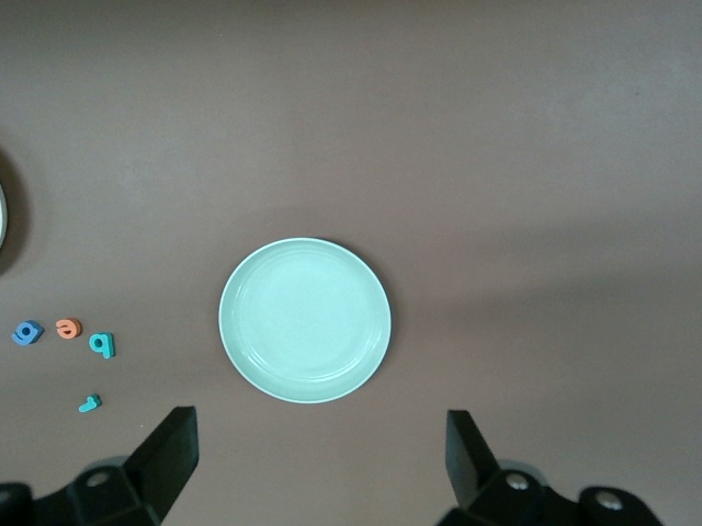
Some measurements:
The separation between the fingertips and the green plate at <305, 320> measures 34.8 cm.
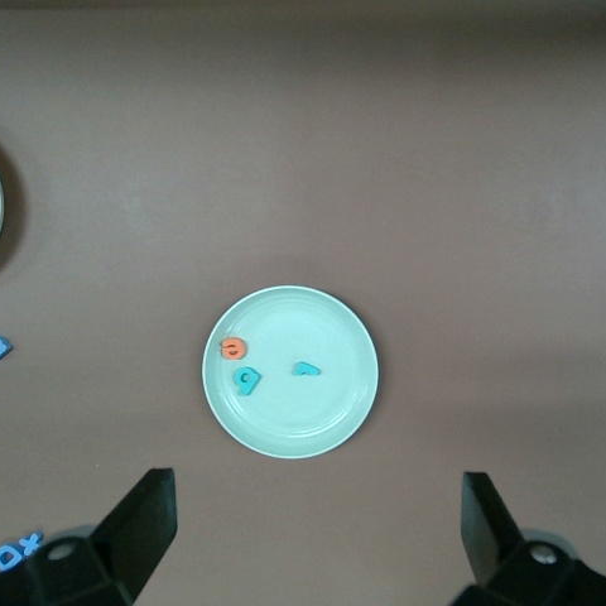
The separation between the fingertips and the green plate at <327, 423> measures 41.9 cm.
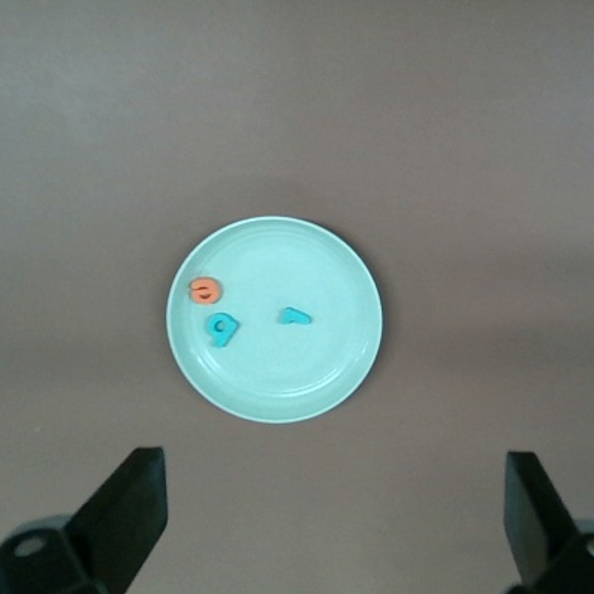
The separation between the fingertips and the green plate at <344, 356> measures 40.1 cm.
